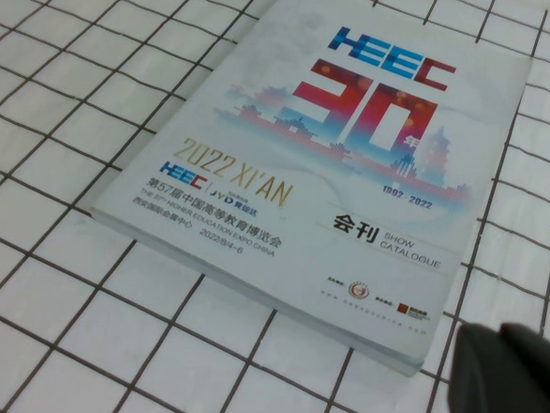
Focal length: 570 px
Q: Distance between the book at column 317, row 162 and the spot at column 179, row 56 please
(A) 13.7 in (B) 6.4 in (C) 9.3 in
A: (B)
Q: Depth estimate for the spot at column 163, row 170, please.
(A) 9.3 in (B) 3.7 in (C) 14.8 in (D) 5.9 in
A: (C)
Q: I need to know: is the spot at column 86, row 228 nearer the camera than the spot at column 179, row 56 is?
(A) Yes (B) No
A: (A)
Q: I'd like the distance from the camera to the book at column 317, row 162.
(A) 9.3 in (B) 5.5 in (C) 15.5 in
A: (C)
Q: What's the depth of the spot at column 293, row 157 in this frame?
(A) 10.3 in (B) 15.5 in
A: (B)
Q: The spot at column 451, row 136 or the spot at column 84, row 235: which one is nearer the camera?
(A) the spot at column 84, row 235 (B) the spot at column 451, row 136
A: (A)
